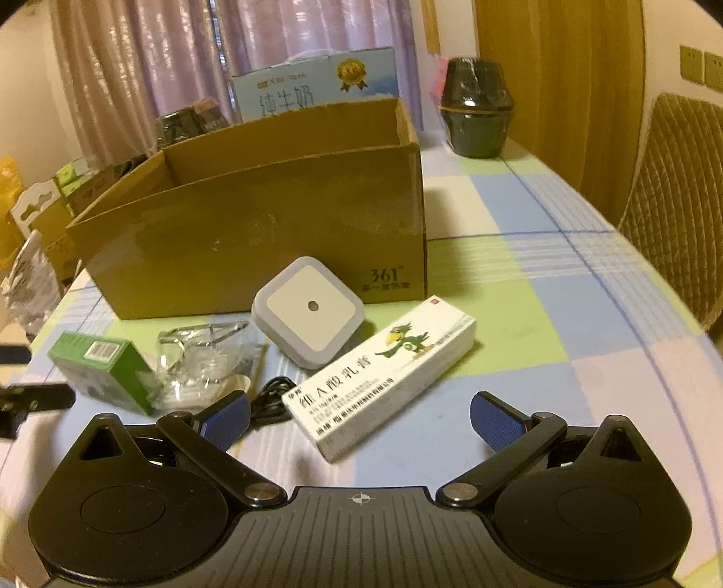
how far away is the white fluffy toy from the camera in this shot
Not in the image.
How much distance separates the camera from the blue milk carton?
46.0 centimeters.
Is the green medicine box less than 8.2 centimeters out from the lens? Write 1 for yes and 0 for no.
0
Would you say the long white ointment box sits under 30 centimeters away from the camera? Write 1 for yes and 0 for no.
1
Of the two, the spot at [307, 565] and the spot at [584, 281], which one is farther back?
The spot at [584, 281].
